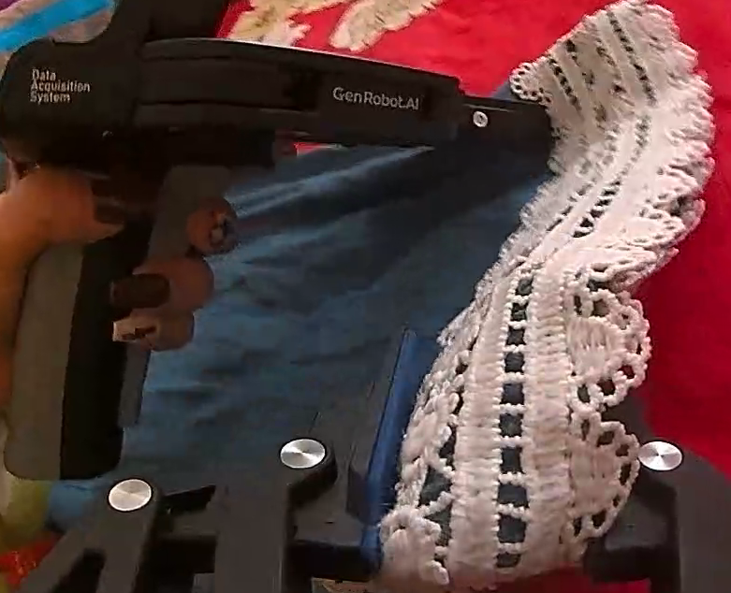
- How far is the spot at (x=184, y=415) from me, looking through this camera in centimetres? Roughly is fine.
= 23
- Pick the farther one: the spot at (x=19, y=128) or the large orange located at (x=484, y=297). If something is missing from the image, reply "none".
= none
- Need the closer of the blue cloth located at (x=317, y=282) and the spot at (x=121, y=350) to the camera. If something is missing from the image, reply "none".
= spot at (x=121, y=350)
- Work out how far the spot at (x=463, y=157) is from the spot at (x=366, y=249). Use centimetres. Roughly is fine.
= 5
